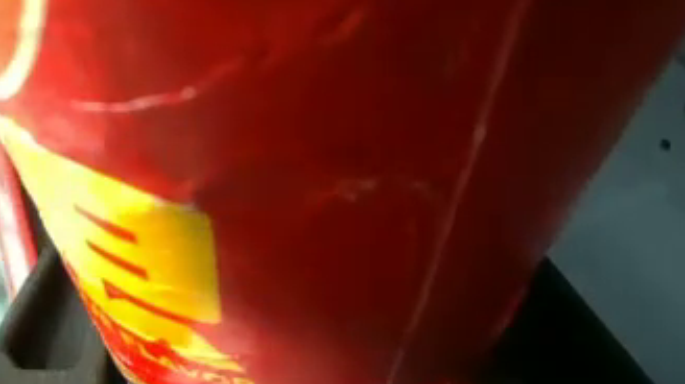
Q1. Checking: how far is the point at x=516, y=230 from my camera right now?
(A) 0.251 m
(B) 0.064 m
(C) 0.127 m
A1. (B) 0.064 m

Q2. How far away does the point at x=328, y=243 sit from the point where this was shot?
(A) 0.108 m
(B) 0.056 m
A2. (B) 0.056 m

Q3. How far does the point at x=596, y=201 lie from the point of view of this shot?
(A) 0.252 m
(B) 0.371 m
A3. (B) 0.371 m

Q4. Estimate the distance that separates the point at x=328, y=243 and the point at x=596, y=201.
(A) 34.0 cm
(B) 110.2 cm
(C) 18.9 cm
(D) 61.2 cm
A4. (A) 34.0 cm

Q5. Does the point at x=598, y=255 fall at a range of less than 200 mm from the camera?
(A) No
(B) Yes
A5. (A) No

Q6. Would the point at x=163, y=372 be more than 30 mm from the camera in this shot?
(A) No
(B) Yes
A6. (B) Yes

